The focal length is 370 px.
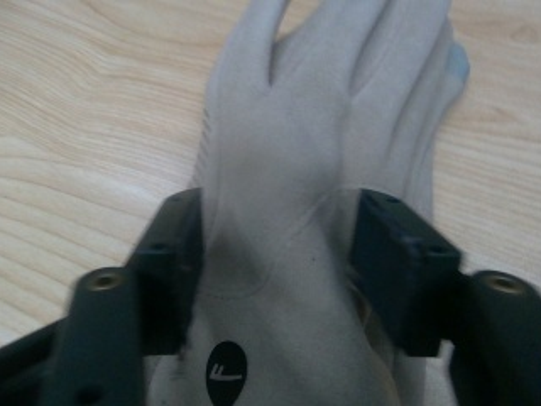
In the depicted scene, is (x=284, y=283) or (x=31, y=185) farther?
(x=31, y=185)

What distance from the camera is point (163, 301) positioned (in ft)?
0.22

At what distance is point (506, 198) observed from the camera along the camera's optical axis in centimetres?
14.0

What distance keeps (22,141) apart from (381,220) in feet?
0.49

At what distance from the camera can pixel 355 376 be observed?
3.06 inches

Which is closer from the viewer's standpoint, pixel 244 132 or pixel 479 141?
pixel 244 132

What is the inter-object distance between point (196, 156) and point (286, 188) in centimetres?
6.3

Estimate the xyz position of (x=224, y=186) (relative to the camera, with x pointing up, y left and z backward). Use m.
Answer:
(0.004, 0.013, -0.099)

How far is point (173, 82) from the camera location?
16.7 cm

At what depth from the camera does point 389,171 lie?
4.18 inches

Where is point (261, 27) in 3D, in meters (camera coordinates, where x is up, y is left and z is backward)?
(0.059, 0.003, -0.123)

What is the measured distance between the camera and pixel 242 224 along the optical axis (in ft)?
0.30

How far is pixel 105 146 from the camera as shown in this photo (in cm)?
14.8

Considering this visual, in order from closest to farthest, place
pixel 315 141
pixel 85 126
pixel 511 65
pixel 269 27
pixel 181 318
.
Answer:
pixel 181 318 → pixel 315 141 → pixel 269 27 → pixel 85 126 → pixel 511 65

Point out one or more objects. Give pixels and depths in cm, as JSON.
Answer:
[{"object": "glove", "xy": [300, 170], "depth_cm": 9.4}]

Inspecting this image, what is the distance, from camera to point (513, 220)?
0.14 metres

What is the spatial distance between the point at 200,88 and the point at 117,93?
0.04 metres

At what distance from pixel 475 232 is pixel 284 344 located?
0.291 ft
